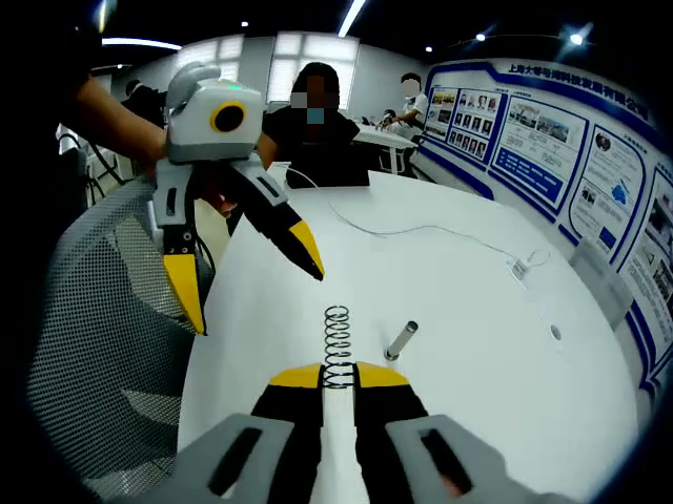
What distance separates the upright metal pin near (400, 340) from the camera?
[A] 9.5 centimeters [B] 19.6 centimeters [C] 4.5 centimeters
Answer: [B] 19.6 centimeters
In terms of distance to the camera, which is greater: pixel (497, 340) or pixel (262, 80)?
[A] pixel (497, 340) [B] pixel (262, 80)
Answer: [B] pixel (262, 80)
Pixel (285, 357) nearer to the lens than pixel (342, 227)?
[A] Yes [B] No
Answer: [A] Yes
Going by depth from the camera, is pixel (448, 341) the nearer one relative to pixel (382, 174)?
[A] No [B] Yes
Answer: [B] Yes
What is the distance between the camera and pixel (488, 397)?
[A] 18.0 centimeters [B] 27.0 centimeters [C] 40.5 centimeters
Answer: [A] 18.0 centimeters
Judging from the image, how far is pixel (382, 174) from the upright metal pin near (400, 340)?
[A] 184.6 centimeters [B] 65.5 centimeters [C] 109.9 centimeters [D] 39.0 centimeters
Answer: [B] 65.5 centimeters
